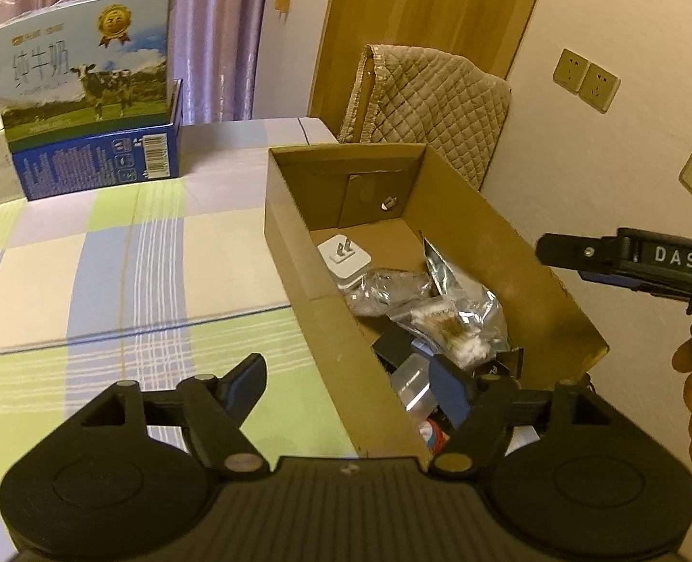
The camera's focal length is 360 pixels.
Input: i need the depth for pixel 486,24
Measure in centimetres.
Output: 62.6 centimetres
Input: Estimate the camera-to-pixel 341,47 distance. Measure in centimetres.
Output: 60.0 centimetres
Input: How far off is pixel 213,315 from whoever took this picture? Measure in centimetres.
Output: 36.2 centimetres
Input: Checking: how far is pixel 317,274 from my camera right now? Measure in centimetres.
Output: 27.6 centimetres
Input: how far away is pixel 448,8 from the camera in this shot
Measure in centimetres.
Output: 57.9 centimetres
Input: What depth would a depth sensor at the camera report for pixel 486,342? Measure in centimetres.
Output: 32.8 centimetres
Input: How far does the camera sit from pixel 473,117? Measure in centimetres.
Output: 76.2 centimetres
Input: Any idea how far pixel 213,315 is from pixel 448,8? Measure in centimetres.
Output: 74.4 centimetres
